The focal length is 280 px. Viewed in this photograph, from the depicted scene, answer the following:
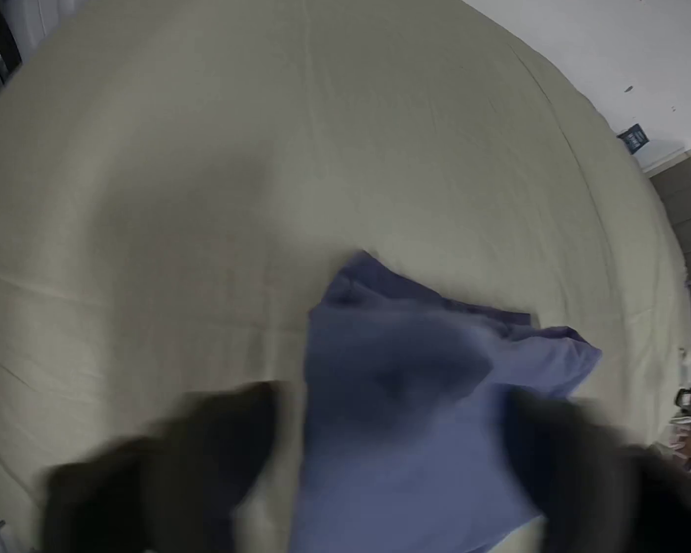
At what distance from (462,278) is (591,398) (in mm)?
219

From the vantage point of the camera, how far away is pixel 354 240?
0.17m

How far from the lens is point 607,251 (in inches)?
10.79

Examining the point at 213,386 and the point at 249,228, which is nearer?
the point at 213,386

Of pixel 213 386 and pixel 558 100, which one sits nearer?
pixel 213 386

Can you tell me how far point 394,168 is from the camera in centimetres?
19.8

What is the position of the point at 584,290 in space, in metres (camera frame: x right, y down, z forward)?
(0.265, 0.018, 0.233)

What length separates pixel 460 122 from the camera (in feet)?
0.78

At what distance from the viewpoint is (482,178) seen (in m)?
0.23

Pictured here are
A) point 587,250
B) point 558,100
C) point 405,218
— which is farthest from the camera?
point 558,100

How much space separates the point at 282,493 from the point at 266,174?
7.53 inches

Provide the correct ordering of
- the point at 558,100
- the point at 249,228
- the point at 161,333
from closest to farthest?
the point at 161,333
the point at 249,228
the point at 558,100

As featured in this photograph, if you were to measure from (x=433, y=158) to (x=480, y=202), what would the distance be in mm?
56

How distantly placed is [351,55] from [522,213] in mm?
235

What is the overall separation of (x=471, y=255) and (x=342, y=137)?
0.438 feet

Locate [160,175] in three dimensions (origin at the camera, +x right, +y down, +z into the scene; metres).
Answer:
(-0.122, -0.063, 0.150)

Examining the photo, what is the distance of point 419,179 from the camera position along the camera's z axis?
0.20 metres

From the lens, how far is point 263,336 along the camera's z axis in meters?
0.15

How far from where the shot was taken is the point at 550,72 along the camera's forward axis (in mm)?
465

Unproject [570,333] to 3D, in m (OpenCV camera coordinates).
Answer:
(0.215, 0.059, 0.208)

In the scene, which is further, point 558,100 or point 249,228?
point 558,100

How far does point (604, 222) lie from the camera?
293 millimetres

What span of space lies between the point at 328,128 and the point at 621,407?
466mm
